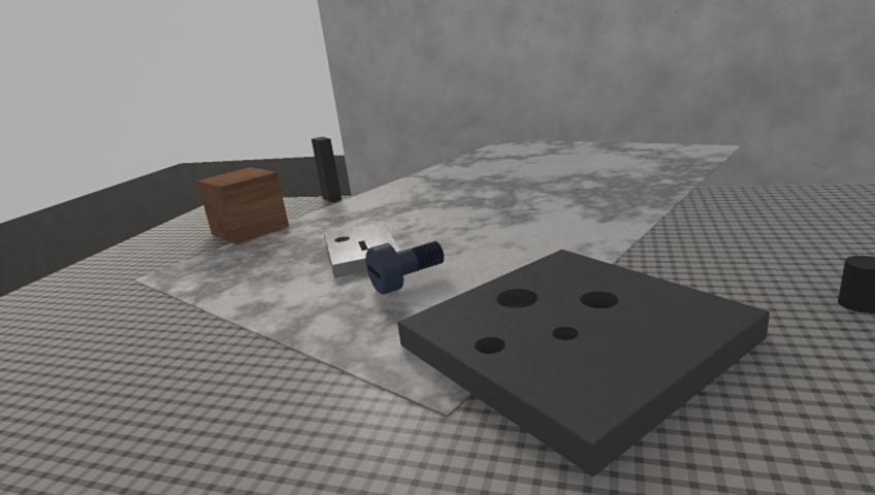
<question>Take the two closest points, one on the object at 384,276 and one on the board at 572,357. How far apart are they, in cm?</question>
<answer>4.6cm.</answer>
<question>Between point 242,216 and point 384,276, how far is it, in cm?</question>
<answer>19.9cm.</answer>
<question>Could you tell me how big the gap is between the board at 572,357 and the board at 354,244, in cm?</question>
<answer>9.1cm.</answer>
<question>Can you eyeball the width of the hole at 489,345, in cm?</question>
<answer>1.4cm.</answer>
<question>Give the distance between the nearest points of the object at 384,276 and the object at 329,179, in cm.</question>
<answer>22.7cm.</answer>
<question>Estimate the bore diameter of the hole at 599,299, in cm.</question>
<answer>1.9cm.</answer>
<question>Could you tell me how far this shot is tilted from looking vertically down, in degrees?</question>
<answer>69 degrees.</answer>
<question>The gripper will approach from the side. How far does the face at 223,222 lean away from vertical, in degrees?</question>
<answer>0 degrees.</answer>
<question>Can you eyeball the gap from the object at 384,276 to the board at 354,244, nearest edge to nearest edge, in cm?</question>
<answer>2.2cm.</answer>
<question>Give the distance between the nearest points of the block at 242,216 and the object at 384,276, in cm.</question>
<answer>17.0cm.</answer>
